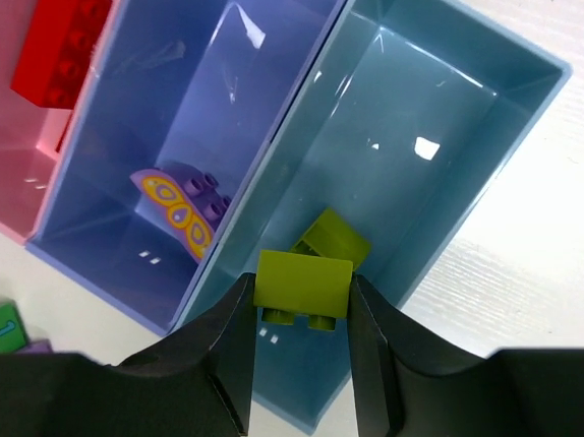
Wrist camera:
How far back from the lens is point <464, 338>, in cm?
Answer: About 21.6 centimeters from the camera.
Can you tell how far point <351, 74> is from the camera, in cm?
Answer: I'd estimate 20.0 centimeters.
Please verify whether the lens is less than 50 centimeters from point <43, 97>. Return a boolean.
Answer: true
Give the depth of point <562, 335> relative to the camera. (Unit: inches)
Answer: The camera is 8.0 inches from point <562, 335>.
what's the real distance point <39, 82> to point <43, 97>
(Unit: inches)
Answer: It comes to 0.3 inches.
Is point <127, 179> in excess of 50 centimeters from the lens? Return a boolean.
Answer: false
